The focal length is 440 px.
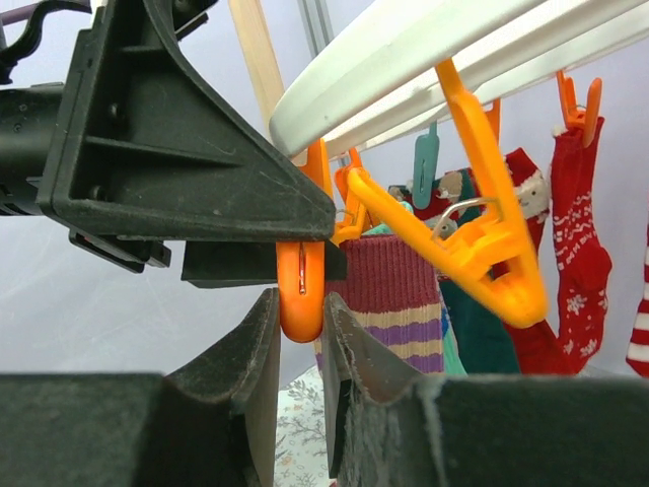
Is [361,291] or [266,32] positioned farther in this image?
[266,32]

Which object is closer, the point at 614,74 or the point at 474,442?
the point at 474,442

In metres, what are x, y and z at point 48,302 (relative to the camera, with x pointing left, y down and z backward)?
(0.345, 0.074, -0.526)

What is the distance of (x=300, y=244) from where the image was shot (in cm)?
14.5

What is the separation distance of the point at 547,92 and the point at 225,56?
42.1cm

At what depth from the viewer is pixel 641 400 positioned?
3.3 cm

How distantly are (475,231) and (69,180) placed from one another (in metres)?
0.116

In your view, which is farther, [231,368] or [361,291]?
[361,291]

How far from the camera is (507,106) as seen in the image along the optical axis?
530 millimetres

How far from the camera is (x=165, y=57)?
0.484 feet

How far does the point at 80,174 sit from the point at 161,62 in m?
0.050

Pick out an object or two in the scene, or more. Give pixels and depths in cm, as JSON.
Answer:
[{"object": "maroon sock", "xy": [391, 285], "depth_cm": 24.2}]

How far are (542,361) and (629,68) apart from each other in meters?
0.292

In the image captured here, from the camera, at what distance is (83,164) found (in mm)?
129

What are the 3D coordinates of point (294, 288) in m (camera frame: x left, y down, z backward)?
(0.010, 0.015, -0.142)

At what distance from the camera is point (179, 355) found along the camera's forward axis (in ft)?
2.120

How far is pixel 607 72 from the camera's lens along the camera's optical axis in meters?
0.443

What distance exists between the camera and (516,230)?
0.110 metres
